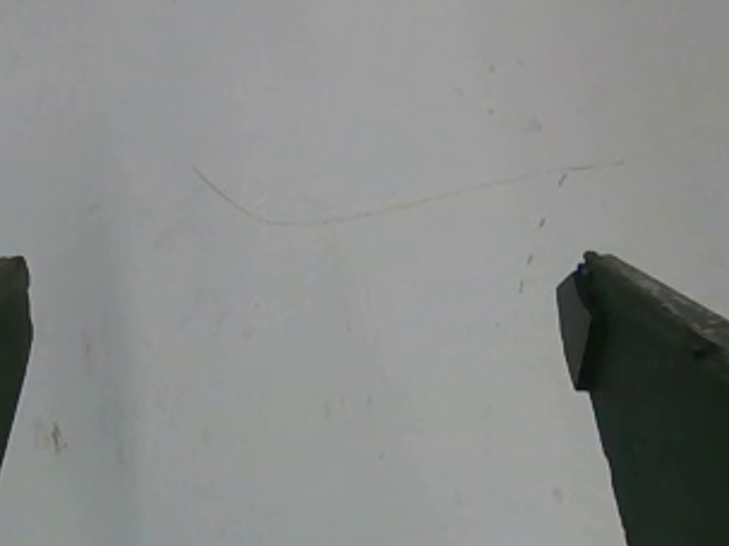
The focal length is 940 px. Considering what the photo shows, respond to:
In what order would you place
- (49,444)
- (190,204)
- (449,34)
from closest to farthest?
(49,444) < (190,204) < (449,34)

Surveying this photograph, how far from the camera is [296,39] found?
0.36 meters

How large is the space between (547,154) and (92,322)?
181 millimetres

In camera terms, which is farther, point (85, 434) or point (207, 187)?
point (207, 187)

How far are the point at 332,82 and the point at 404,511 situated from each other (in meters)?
0.16

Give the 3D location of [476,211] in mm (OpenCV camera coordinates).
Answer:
(41, -23, 354)

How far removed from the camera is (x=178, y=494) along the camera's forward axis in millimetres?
316

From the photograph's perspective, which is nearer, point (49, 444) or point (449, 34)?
point (49, 444)

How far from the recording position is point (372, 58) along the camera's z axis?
14.39 inches

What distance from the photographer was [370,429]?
329 millimetres

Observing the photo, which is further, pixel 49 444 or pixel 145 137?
pixel 145 137

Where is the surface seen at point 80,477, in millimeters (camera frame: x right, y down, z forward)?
(-94, 67, 314)

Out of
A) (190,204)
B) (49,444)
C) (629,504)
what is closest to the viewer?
(629,504)

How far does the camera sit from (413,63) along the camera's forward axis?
0.37 meters

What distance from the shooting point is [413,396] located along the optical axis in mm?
334

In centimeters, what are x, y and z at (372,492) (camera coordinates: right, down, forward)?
(0.2, 7.3, 32.4)

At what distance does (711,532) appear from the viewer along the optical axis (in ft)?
0.35

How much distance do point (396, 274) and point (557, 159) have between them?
0.260 feet

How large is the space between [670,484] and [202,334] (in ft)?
0.76

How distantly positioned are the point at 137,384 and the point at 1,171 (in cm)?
9.4

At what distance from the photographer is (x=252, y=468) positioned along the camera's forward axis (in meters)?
0.32

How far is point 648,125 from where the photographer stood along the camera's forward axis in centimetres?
37.2
